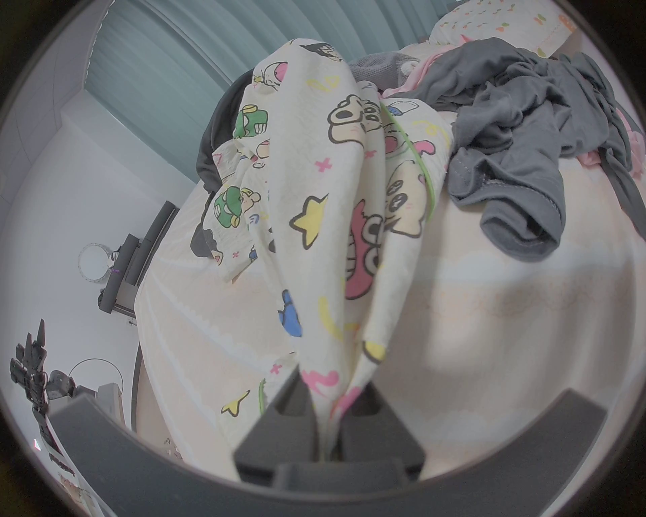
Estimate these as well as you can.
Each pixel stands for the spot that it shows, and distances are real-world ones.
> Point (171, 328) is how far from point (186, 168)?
2.689 m
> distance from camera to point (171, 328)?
0.228 m
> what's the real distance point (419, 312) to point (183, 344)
0.274 m
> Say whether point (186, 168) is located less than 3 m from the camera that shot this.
yes
